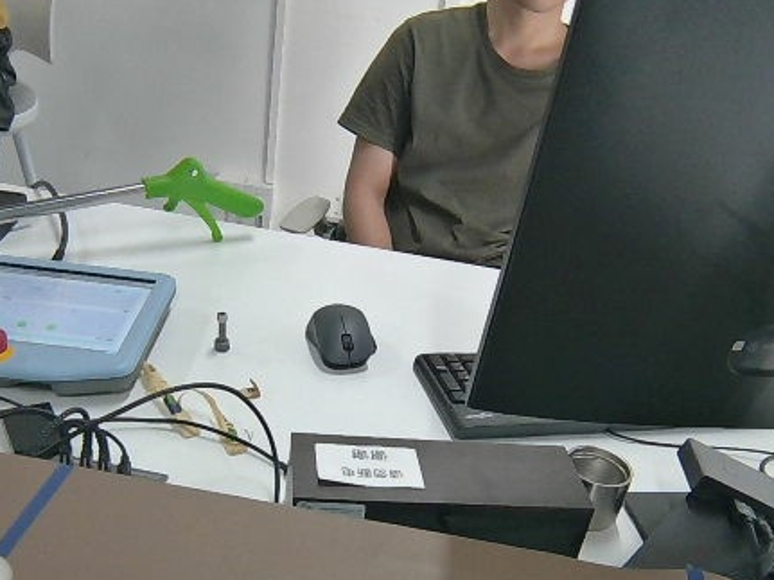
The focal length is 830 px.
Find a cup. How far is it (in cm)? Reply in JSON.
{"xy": [606, 474], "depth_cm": 71.3}
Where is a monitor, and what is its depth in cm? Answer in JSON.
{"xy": [737, 178], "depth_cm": 49.2}
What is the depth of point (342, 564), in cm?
48.8
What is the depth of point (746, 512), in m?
0.666
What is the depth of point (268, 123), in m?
2.289
